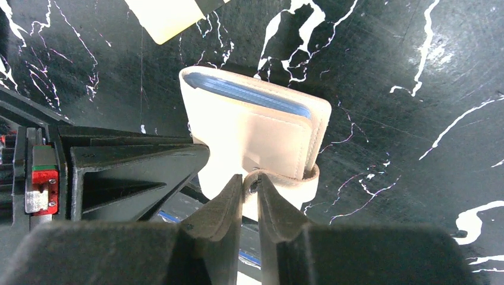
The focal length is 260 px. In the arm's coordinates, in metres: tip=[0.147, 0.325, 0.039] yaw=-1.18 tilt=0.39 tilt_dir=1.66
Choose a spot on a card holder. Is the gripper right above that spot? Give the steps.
Card holder: at (258, 121)
Where the gripper would land: (253, 168)
Offset right in the picture ≈ 0.002 m
Offset up in the picture ≈ 0.037 m
Picture right, in the arm's axes = (cos(yaw), sin(yaw)) = (cos(-1.18), sin(-1.18)) = (0.381, -0.925)
Picture up, in the arm's axes = (-sin(yaw), cos(yaw)) = (0.925, 0.381)
Move = offset right × picture right + offset up × picture up = 0.002 × (0.381, -0.925) + 0.037 × (0.925, 0.381) = (0.035, 0.012) m
Goal = tip + move = (0.147, 0.325) + (0.035, 0.012) = (0.182, 0.337) m
Distance to move = √(0.035² + 0.012²) = 0.037 m
Lined up (within 0.02 m)? 0.037 ≥ 0.02, so no
